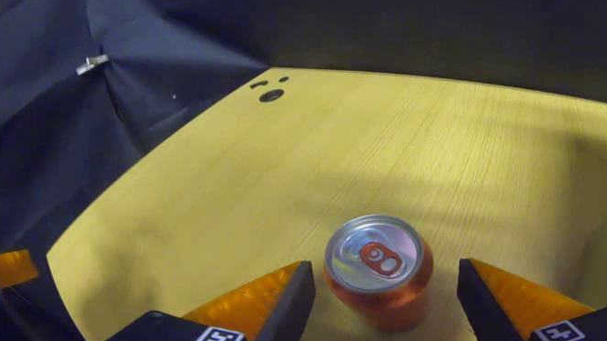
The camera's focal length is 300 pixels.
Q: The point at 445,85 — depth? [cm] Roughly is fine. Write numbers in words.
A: Forty-three centimetres
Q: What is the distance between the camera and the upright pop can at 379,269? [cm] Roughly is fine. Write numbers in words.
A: Thirteen centimetres
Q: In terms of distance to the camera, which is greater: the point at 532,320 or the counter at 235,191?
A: The counter at 235,191
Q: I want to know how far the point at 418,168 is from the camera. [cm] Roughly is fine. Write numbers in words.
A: Thirty-two centimetres
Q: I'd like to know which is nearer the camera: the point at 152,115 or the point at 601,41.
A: The point at 601,41
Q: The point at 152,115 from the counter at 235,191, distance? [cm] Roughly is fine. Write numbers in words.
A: Fifty-six centimetres
